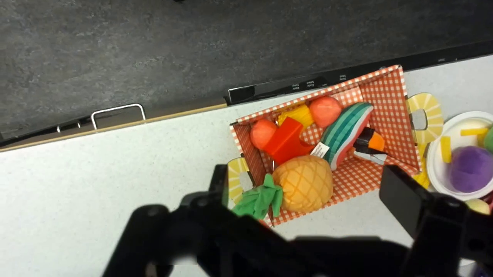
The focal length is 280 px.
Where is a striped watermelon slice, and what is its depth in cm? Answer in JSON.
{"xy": [344, 132], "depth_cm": 46.6}
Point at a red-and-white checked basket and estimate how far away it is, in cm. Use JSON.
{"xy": [390, 103], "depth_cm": 45.3}
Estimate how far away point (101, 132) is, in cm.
48.8
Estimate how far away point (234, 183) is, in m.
0.41
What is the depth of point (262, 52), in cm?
133.8
